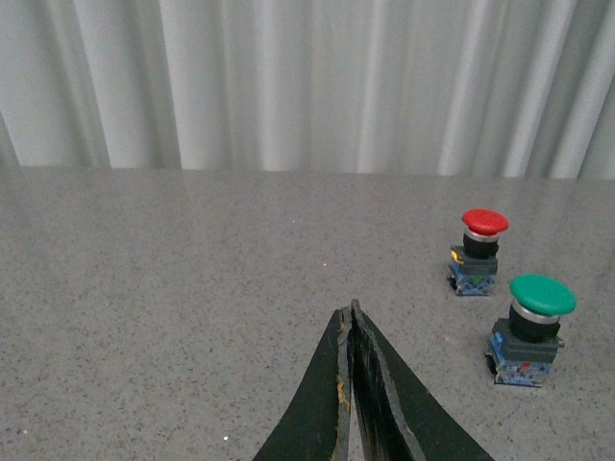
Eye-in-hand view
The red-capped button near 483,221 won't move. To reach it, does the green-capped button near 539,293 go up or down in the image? Up.
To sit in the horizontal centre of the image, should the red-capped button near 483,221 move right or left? Left.
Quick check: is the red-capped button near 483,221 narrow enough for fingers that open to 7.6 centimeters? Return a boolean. True
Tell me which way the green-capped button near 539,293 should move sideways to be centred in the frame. Left.
